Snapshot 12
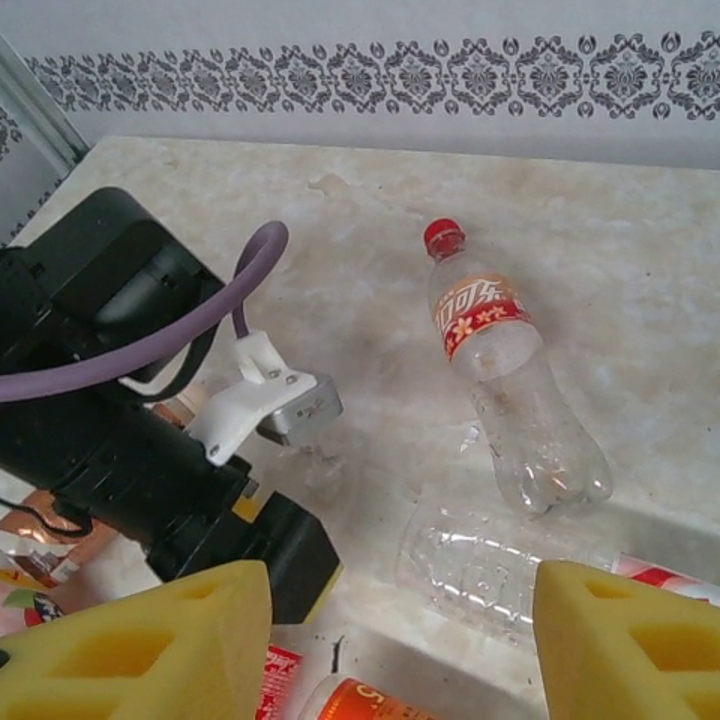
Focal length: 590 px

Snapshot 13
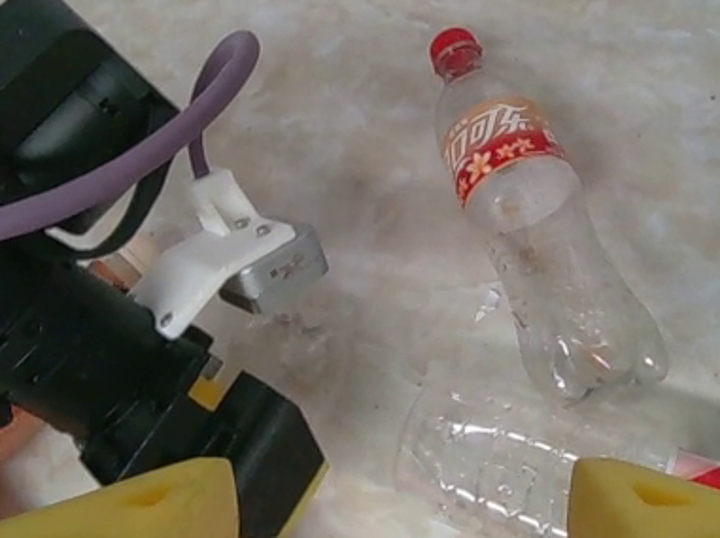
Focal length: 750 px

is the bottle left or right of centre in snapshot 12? Right.
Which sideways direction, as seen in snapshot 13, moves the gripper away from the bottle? Left.
